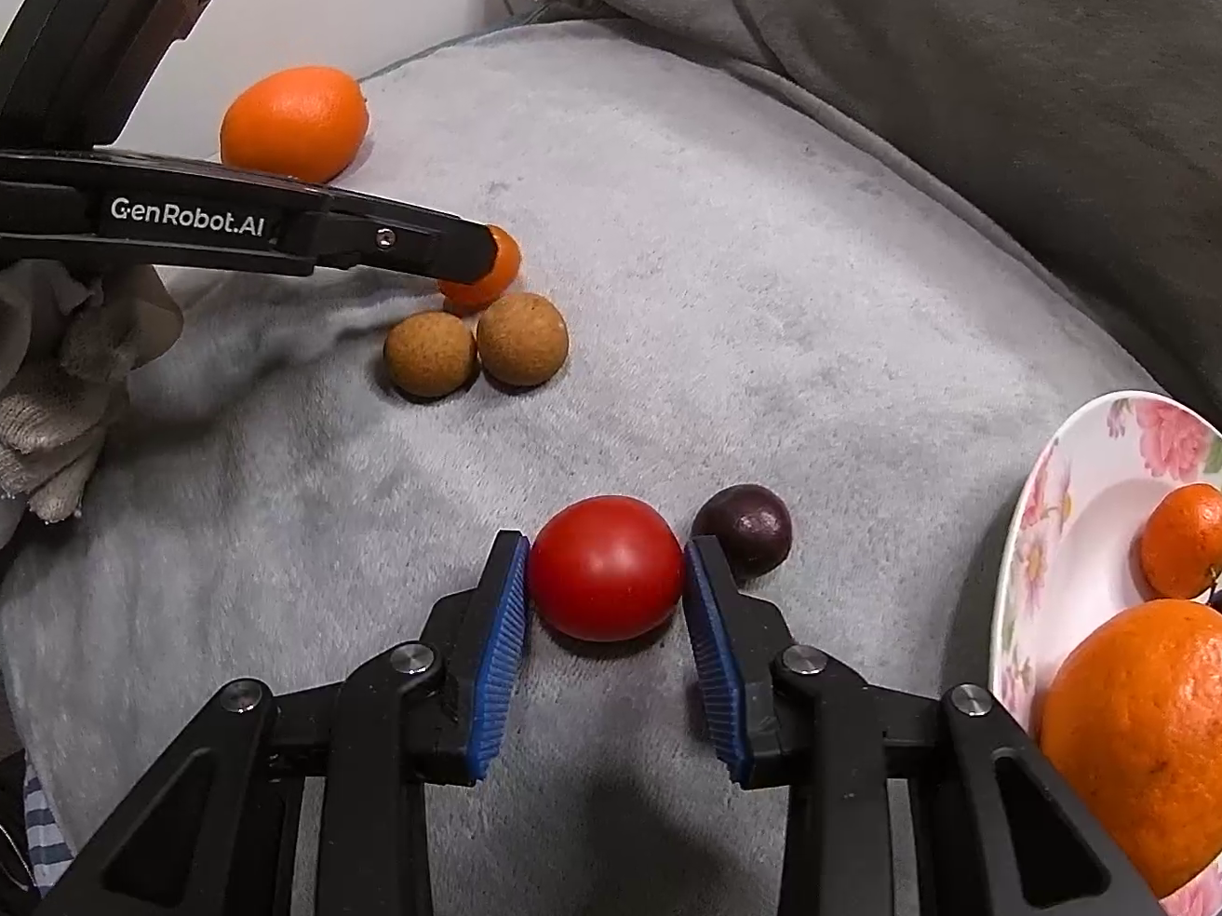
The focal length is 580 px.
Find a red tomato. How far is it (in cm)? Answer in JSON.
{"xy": [604, 563], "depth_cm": 10.6}
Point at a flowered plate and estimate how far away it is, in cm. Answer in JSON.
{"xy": [1064, 605], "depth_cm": 10.9}
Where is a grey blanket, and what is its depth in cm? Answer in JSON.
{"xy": [785, 306], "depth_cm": 18.3}
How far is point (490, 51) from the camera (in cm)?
32.0
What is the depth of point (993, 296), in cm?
18.7
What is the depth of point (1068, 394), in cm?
15.8
